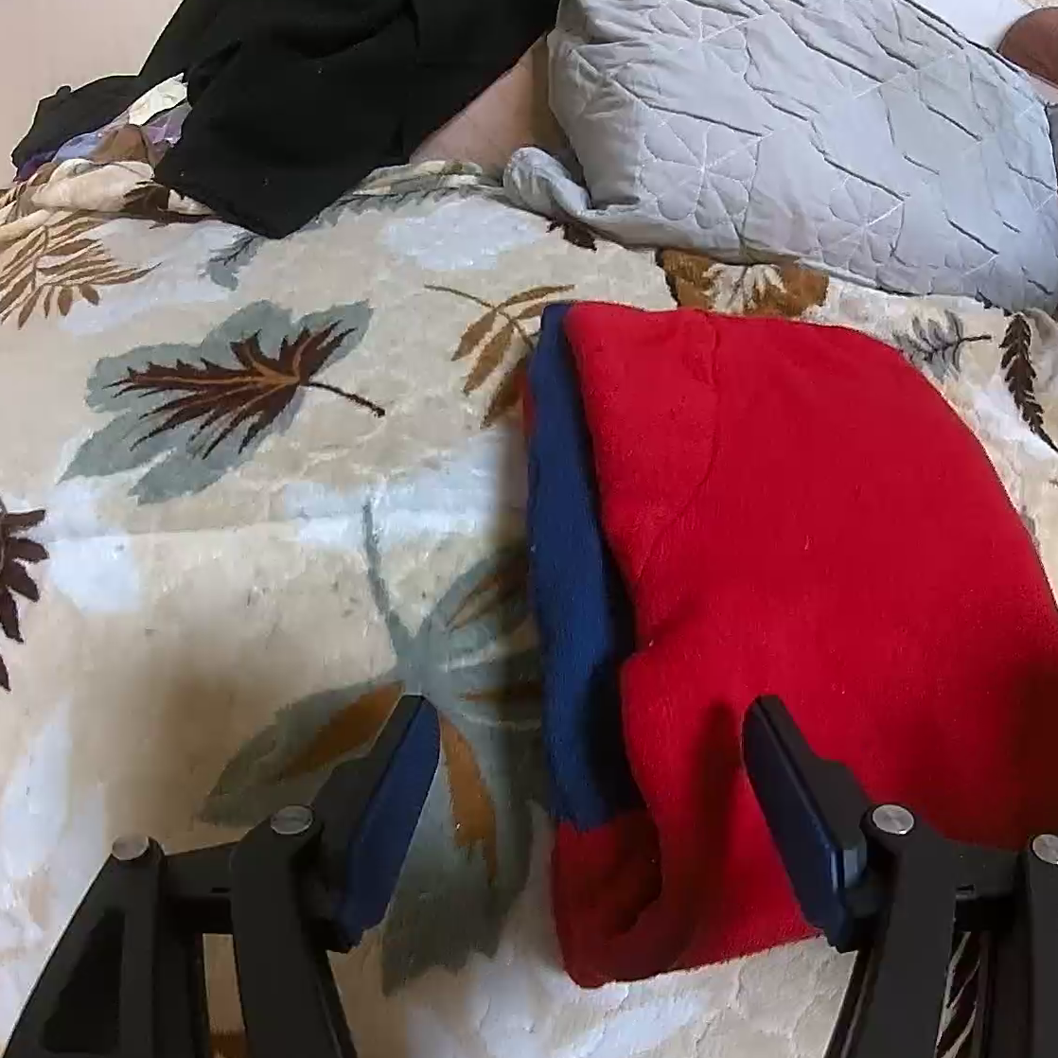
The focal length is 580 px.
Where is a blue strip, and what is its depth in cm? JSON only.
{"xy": [575, 586], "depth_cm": 15.4}
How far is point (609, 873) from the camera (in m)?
0.112
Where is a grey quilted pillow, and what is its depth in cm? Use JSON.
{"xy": [798, 94], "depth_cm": 30.3}
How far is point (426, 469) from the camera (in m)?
0.212
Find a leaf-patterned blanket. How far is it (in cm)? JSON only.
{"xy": [164, 491], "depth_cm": 17.9}
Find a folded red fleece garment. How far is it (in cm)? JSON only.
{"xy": [807, 586], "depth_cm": 15.7}
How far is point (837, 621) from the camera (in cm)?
15.1
